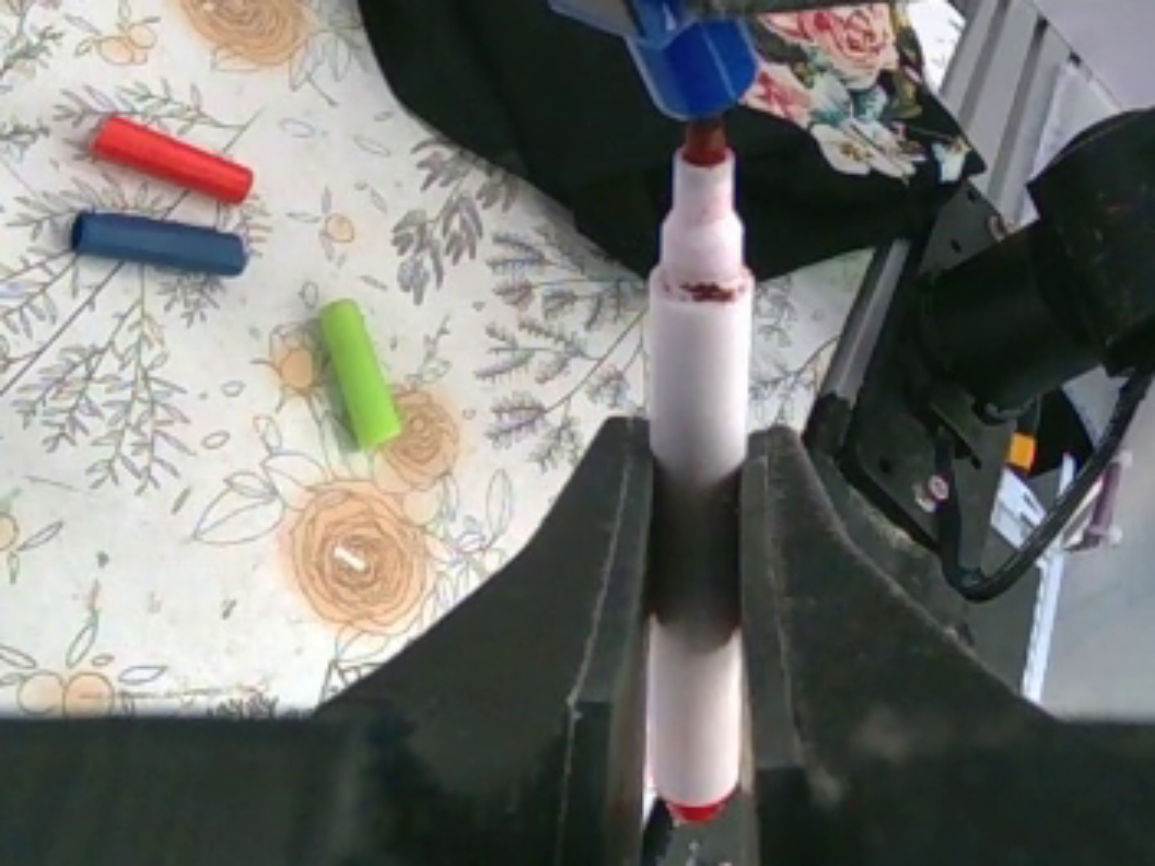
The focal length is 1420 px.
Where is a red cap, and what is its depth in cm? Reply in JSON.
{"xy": [119, 142], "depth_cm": 36.2}
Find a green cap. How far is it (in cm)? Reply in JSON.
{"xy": [342, 329], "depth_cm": 38.2}
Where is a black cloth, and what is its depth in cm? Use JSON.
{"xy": [506, 70], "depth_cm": 45.1}
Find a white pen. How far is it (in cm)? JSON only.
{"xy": [700, 290], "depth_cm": 11.9}
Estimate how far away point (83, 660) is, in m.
0.30
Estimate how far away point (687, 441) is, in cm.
12.4
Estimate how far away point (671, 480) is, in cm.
12.5
